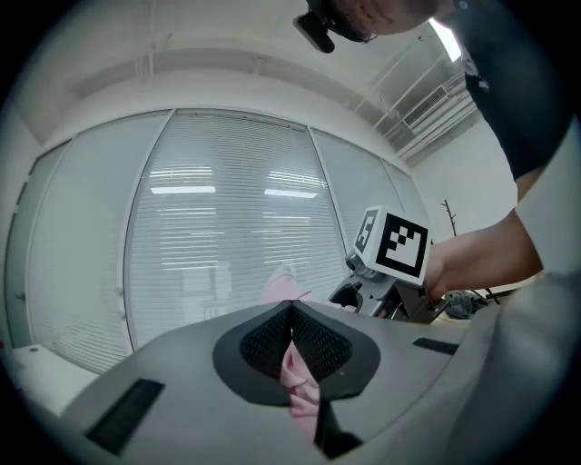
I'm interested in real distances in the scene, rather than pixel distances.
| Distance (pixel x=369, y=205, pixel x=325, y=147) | 59.8 cm. |
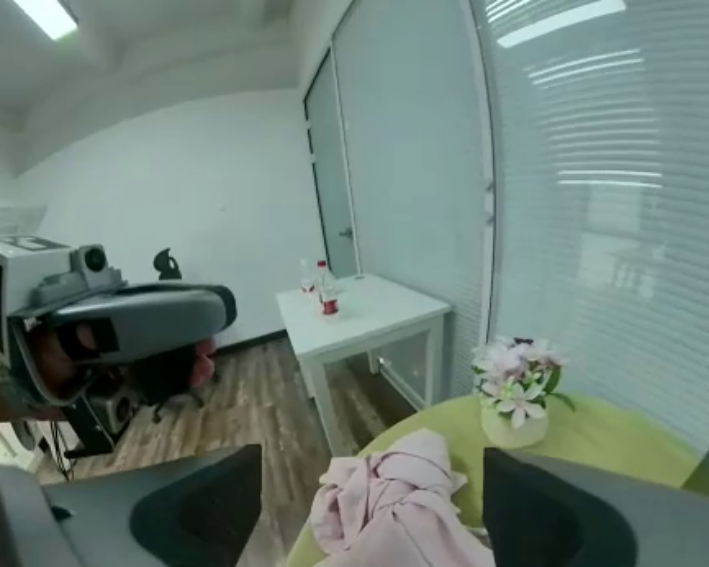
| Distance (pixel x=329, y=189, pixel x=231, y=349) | 194.1 cm. |
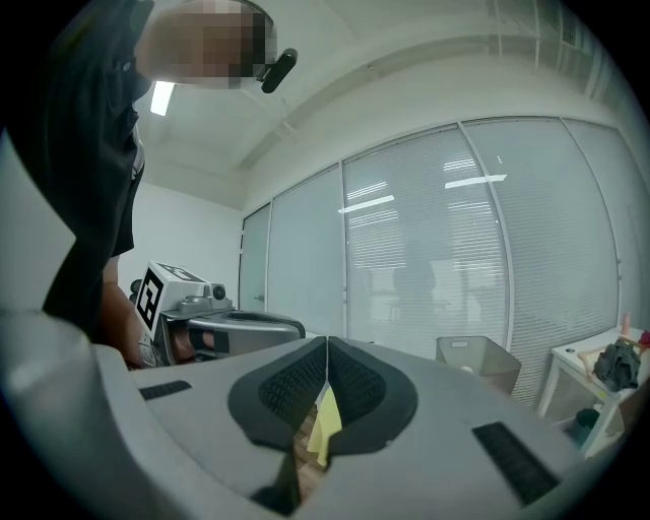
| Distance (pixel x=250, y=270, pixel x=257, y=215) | 85.6 cm. |
